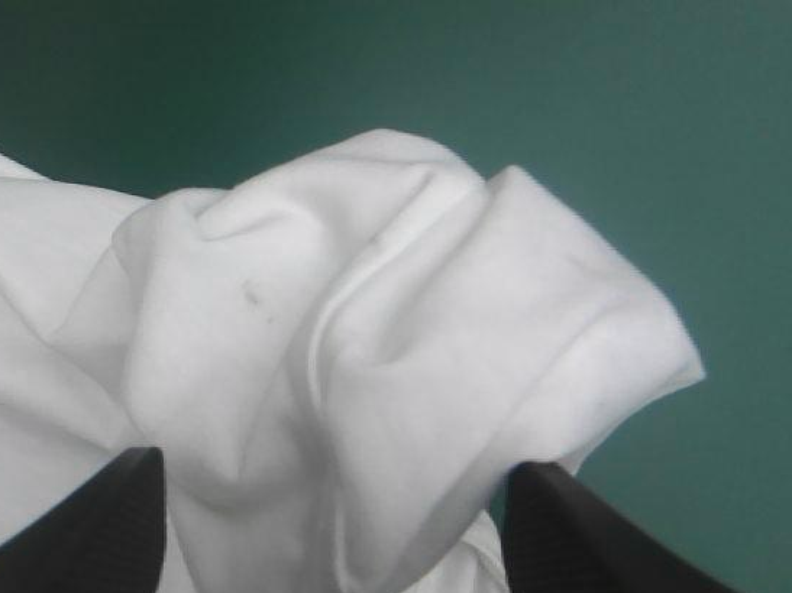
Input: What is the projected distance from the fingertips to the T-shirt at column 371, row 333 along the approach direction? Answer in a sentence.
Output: Only counting the approach direction, the T-shirt at column 371, row 333 is forward of the fingertip plane by 0.9cm.
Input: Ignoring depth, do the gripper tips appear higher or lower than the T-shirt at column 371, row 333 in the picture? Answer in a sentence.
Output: The gripper tips are lower in the picture.
